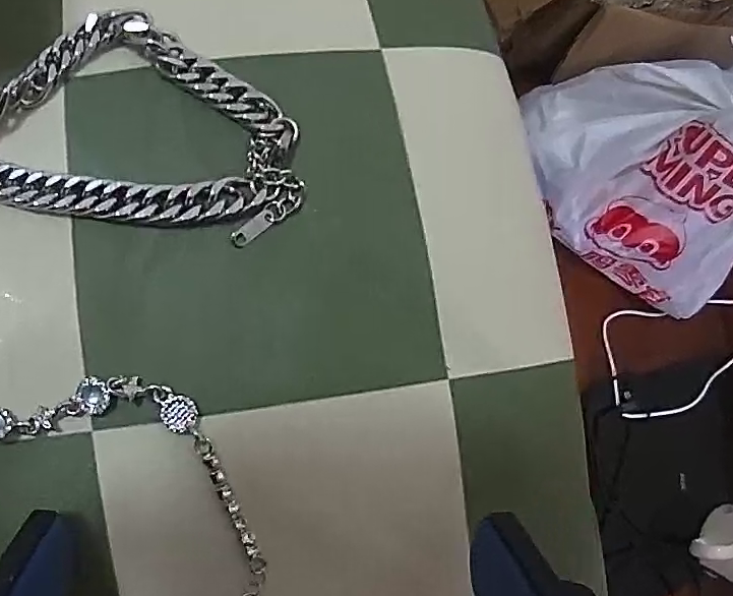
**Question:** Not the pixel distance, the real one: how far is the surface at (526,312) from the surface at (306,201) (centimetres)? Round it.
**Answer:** approx 6 centimetres

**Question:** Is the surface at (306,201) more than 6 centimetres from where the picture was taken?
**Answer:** Yep.

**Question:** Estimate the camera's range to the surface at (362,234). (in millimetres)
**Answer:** About 136 millimetres from the camera.

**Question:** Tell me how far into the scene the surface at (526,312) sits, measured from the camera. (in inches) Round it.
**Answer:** The surface at (526,312) sits about 6 inches away.

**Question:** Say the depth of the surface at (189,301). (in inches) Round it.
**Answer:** 5 inches, roughly.

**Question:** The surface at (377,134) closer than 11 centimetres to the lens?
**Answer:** Nope.

